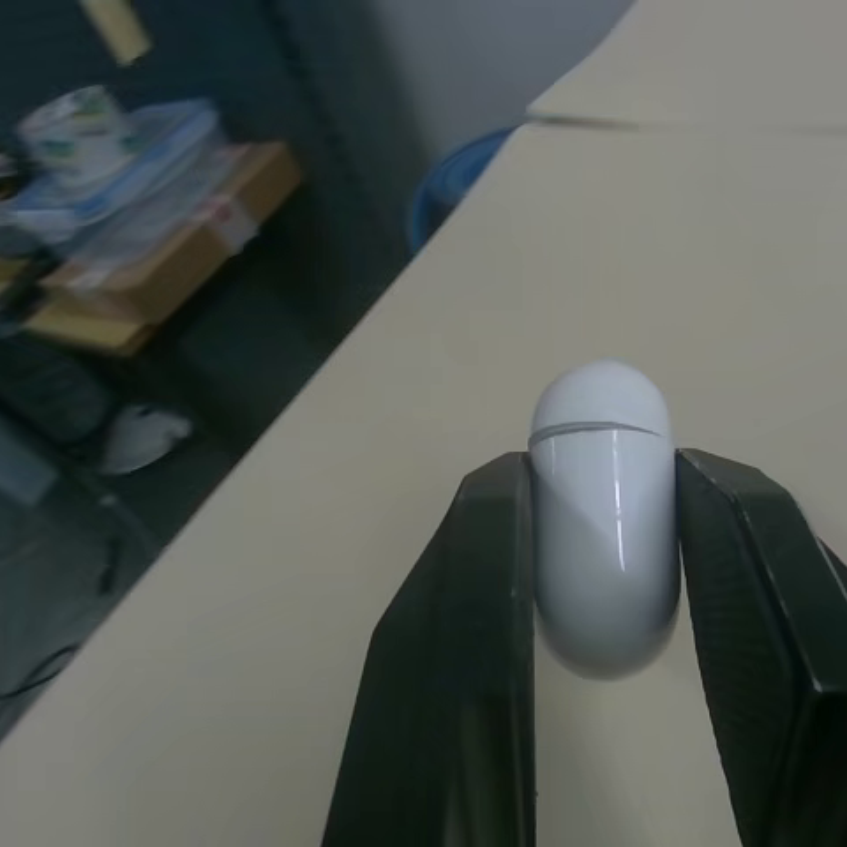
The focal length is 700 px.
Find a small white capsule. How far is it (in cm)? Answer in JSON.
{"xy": [607, 530], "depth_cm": 8.5}
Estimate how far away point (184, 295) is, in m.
0.770
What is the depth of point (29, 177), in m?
0.800
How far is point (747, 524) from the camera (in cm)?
7.1
